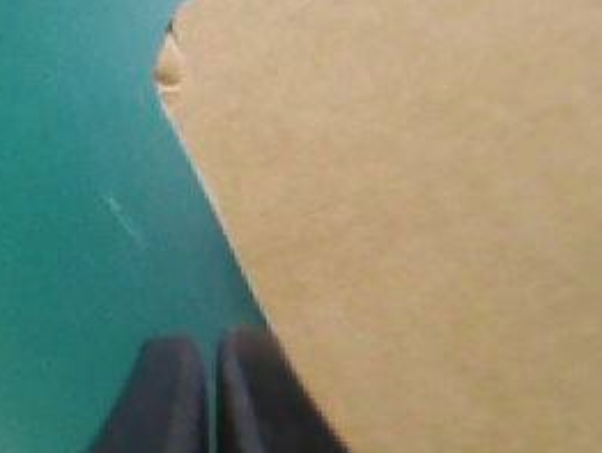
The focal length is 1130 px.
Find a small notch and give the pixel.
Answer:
(164, 60)

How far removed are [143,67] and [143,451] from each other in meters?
0.23

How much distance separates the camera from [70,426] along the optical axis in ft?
0.96

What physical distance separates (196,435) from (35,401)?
20.8 cm

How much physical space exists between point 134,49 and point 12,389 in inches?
3.85

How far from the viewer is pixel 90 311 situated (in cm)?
29.8

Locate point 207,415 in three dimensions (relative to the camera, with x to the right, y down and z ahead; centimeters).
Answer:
(-0.8, 1.7, 10.2)

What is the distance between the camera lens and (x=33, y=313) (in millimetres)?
299

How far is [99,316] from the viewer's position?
0.977 feet

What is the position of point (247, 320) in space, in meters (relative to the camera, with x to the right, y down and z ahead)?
(-0.014, 0.024, 0.297)

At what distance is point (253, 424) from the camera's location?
97 millimetres

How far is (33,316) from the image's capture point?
298 millimetres

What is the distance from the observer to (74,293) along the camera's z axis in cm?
29.9

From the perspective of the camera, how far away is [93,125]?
30.9 cm
